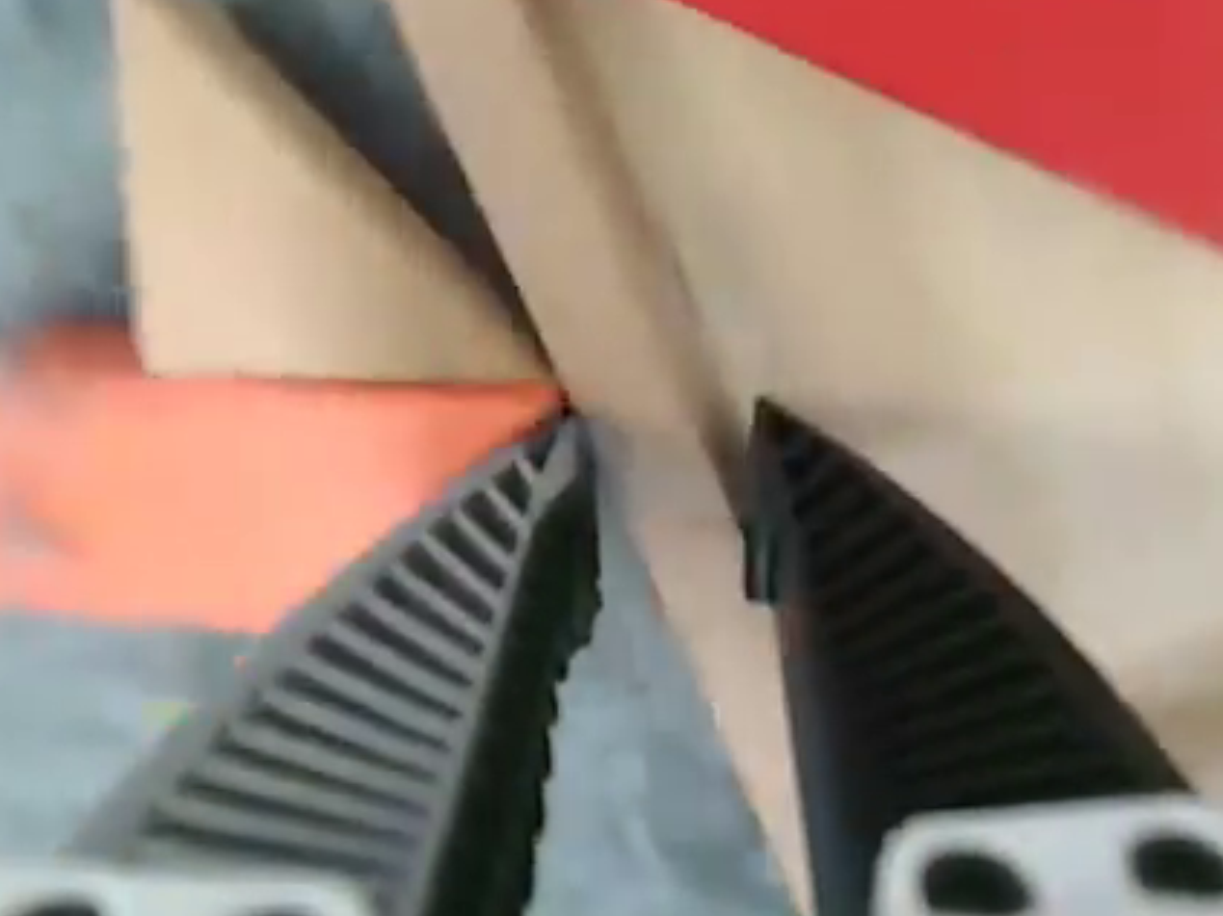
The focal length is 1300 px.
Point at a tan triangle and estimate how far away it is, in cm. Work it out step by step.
Position in the image: (252, 229)
Edges: (140, 354), (351, 148)
Apparent span = sqrt((351 - 140)**2 + (354 - 148)**2) = 295 px
Physical span ~ 2.4 cm
Distance = focal length * physical span / apparent span = 1300 * 2.4 / 295 = 10.6 cm
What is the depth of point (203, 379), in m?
0.109
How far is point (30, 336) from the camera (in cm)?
11.8
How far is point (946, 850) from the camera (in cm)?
7.3
